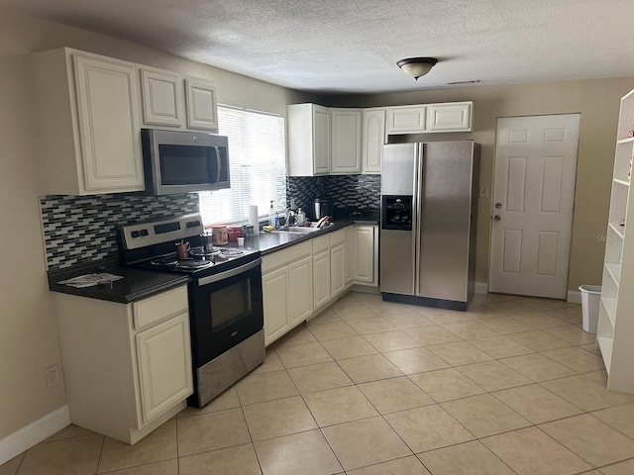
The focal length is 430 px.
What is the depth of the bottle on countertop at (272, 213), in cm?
432.0
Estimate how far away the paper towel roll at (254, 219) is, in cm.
384.0
